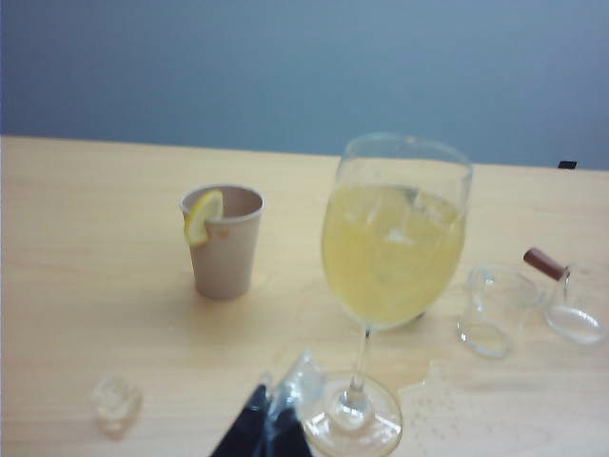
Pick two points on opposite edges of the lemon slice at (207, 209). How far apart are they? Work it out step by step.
Real span: about 4.8 cm
Edges: (187, 242), (219, 191)
Span in the image = sqrt((219 - 187)^2 + (242 - 191)^2) = 60 px
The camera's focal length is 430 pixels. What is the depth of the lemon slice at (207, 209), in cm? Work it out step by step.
Depth = focal length * real span / span in the image = 430 * 4.8 / 60 = 34.4 cm
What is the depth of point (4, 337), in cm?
34.7
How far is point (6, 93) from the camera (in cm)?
162.6
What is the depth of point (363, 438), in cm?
30.0
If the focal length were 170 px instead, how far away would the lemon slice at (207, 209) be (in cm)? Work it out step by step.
Depth = focal length * real span / span in the image = 170 * 4.8 / 60 = 13.6 cm
